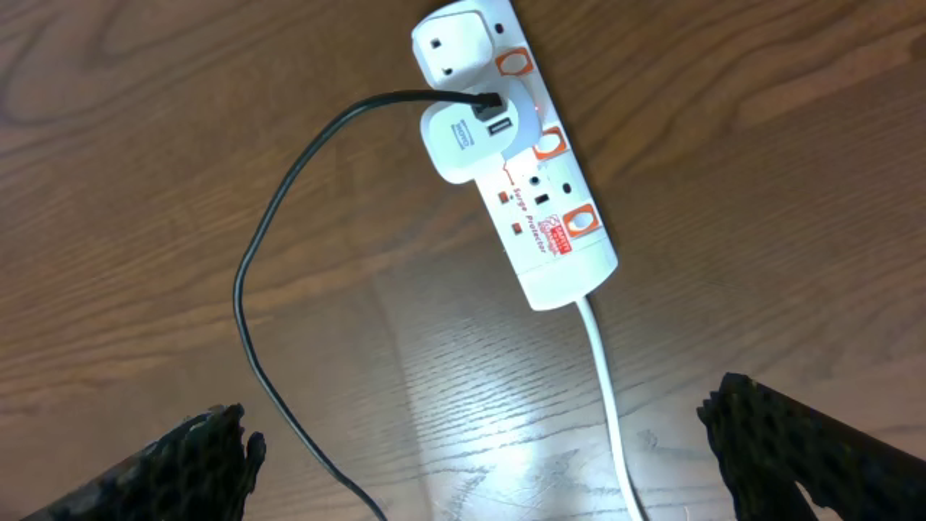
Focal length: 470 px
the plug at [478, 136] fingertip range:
0.21 m
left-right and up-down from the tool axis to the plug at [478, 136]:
0.01 m to the right, then 0.02 m up
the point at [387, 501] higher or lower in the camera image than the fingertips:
lower
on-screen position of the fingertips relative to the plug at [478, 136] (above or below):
below
